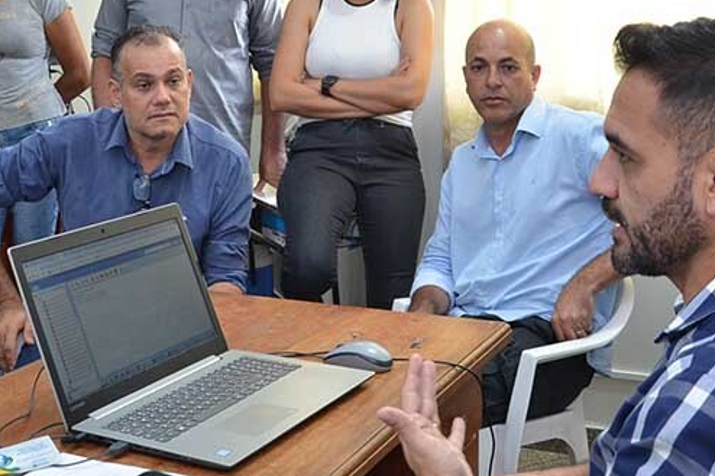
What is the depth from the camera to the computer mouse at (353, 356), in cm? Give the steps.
Opposite edges: (324, 353), (393, 364)
True span across the view: about 11.4 cm
Apparent span = sqrt((393 - 324)^2 + (364 - 353)^2) = 70 px
Focal length: about 1100 px
Distance from the camera = focal length * true span / apparent span = 1100 * 11.4 / 70 = 179.1 cm
